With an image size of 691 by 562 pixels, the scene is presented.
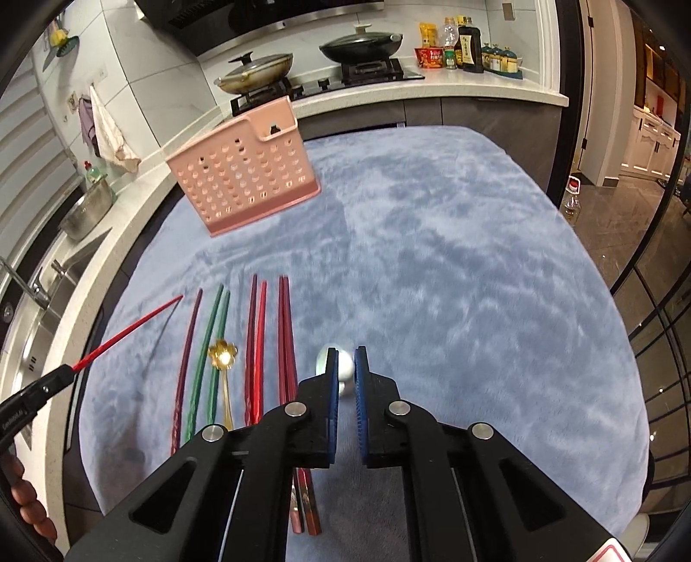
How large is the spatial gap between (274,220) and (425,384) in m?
0.285

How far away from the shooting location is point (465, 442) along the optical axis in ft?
0.214

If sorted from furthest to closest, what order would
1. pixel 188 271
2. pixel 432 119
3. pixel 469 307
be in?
1. pixel 432 119
2. pixel 188 271
3. pixel 469 307

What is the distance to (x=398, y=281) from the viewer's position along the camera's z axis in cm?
23.7

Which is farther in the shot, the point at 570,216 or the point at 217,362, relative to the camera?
the point at 570,216

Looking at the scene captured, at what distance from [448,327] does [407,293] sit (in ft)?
0.155

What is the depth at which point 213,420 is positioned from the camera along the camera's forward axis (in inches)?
7.72

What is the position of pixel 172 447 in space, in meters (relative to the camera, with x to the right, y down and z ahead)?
(-0.166, 0.149, 0.181)

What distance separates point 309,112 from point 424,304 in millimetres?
718

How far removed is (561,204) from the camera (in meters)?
0.991

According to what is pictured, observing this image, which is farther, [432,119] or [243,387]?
[432,119]

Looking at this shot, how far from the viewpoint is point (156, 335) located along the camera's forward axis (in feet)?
0.882

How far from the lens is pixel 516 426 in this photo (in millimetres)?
140

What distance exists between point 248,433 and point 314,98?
2.868ft

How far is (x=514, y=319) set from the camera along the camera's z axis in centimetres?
18.7

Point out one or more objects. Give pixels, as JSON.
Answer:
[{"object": "white ceramic spoon", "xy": [343, 367]}]

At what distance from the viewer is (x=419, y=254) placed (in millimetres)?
249

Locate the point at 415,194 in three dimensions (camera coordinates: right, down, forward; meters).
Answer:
(0.083, -0.118, 0.306)
